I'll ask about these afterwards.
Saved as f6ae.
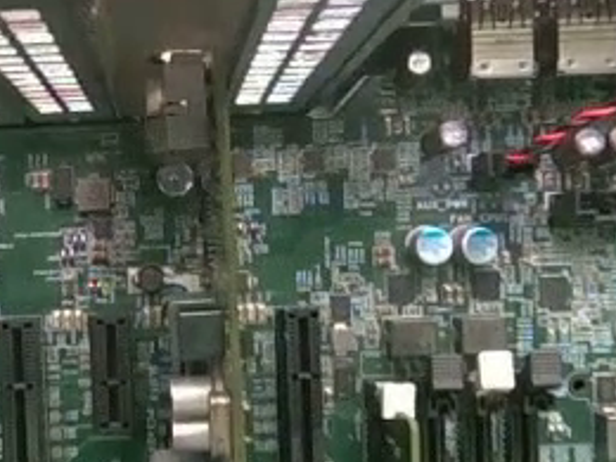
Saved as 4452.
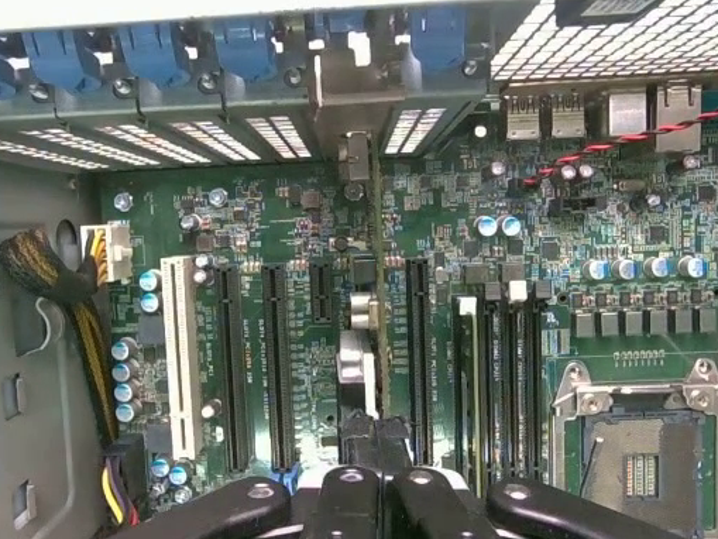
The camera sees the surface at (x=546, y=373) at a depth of 24 centimetres.
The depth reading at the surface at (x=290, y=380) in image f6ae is 21 centimetres.
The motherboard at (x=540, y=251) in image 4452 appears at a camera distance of 24 centimetres.
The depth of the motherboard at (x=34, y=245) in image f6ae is 20 centimetres.
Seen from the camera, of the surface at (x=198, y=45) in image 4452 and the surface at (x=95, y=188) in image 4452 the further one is the surface at (x=95, y=188) in image 4452.
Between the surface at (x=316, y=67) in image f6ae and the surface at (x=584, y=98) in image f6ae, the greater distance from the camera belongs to the surface at (x=584, y=98) in image f6ae.
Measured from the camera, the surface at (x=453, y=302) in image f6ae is 22 centimetres away.
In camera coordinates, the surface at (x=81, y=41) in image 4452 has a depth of 12 centimetres.
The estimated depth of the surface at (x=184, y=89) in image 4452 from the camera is 13 centimetres.
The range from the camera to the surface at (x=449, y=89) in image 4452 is 13 centimetres.
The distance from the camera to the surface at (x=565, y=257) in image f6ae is 22 centimetres.
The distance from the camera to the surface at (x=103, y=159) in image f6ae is 21 centimetres.
